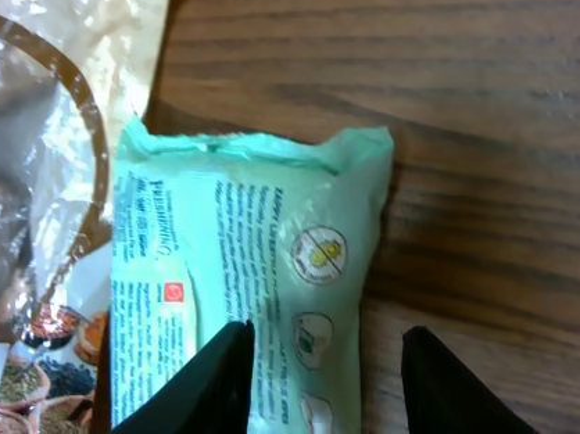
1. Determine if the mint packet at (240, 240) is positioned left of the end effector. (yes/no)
Yes
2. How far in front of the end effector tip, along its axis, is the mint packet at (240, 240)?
1.9 centimetres
